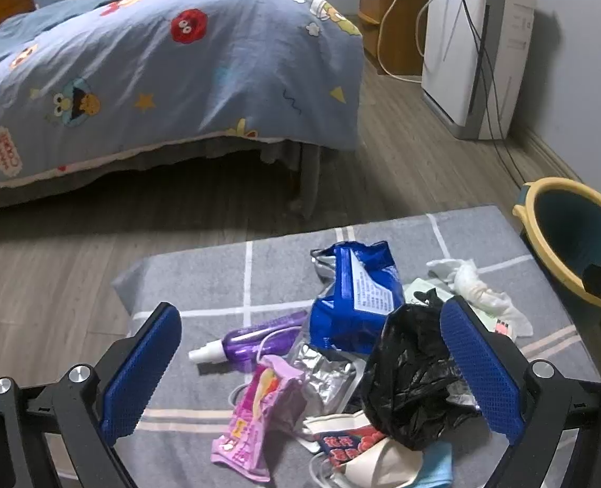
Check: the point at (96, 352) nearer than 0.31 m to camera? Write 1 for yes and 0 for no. 0
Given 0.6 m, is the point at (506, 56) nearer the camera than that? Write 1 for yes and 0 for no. 0
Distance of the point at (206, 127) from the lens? 0.617 m
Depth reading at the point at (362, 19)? 1.463 m
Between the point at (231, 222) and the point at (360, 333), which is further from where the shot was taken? the point at (231, 222)
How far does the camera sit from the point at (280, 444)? 0.257 m
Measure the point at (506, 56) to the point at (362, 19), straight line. 1.017 m
